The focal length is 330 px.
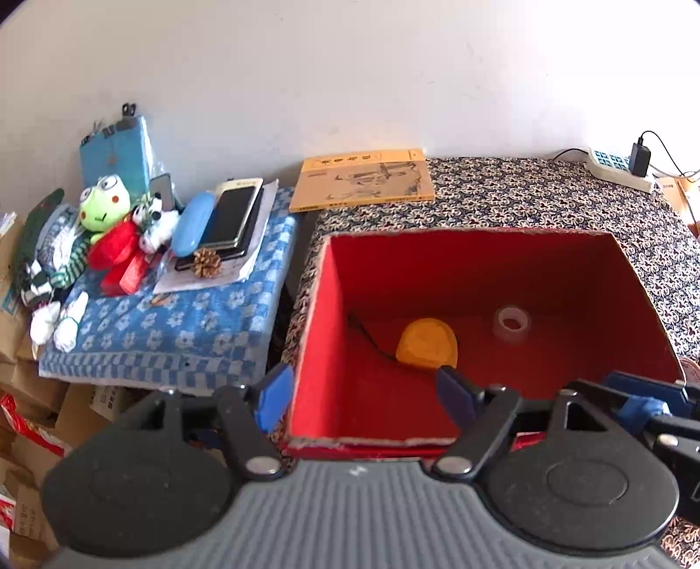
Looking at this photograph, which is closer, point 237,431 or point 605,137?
point 237,431

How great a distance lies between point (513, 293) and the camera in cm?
33.2

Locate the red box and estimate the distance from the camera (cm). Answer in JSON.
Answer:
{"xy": [313, 346], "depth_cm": 23.8}

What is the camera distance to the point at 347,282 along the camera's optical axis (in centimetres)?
33.7

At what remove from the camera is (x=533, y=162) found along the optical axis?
1.937 ft

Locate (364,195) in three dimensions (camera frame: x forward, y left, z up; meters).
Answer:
(0.544, -0.005, 0.164)

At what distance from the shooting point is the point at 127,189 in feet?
1.896

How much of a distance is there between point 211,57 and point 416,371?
0.669 metres

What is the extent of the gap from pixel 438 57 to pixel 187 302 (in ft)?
2.023

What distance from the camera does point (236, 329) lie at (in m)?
0.417

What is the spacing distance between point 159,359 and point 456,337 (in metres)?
0.399

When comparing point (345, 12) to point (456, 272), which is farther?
point (345, 12)

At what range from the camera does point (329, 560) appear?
0.123ft

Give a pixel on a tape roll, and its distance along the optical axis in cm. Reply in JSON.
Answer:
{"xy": [511, 323], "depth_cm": 34.7}

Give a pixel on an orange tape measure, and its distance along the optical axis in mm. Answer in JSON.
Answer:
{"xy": [427, 344], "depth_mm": 323}

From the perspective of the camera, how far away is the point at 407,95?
1.790 ft

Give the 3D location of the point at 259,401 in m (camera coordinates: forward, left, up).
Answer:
(0.100, 0.033, -0.036)

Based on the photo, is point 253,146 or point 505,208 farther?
point 253,146

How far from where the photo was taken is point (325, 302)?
0.911 ft

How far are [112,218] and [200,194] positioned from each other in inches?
8.51
